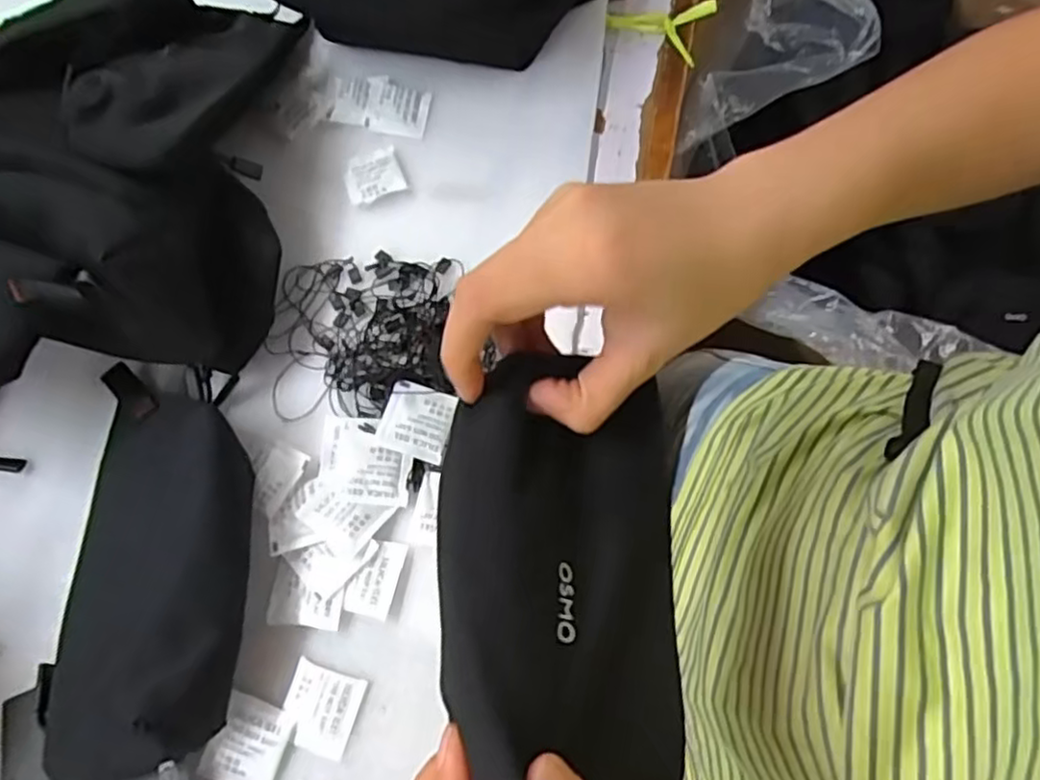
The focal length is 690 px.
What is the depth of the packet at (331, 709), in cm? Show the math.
Endpoints: (335, 670), (306, 750)
Physical size ~ 4.4 cm
Apparent size = sqrt((335 - 306)**2 + (750 - 670)**2) = 85 px
Depth = focal length * physical size / apparent size = 690 * 4.4 / 85 = 35.7 cm
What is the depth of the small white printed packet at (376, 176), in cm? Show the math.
Endpoints: (345, 188), (401, 167)
Physical size ~ 4.0 cm
Apparent size = sqrt((401 - 345)**2 + (188 - 167)**2) = 60 px
Depth = focal length * physical size / apparent size = 690 * 4.0 / 60 = 46.0 cm
